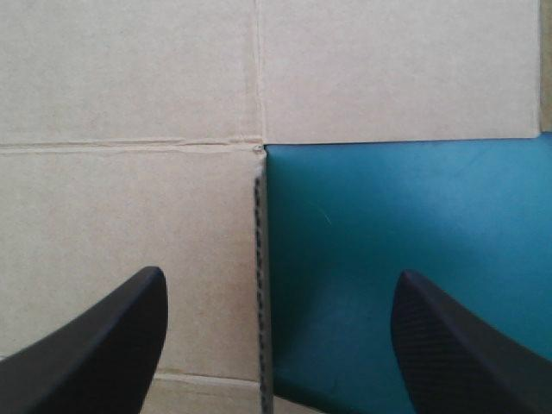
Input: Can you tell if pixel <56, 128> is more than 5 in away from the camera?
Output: Yep
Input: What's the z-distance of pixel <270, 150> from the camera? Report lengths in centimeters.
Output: 17.9 cm
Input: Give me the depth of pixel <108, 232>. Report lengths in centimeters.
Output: 19.6 cm
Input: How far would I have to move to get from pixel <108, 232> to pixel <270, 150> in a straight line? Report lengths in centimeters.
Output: 8.5 cm
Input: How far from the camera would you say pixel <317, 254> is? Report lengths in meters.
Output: 0.178 m
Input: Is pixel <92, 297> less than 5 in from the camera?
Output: Nope
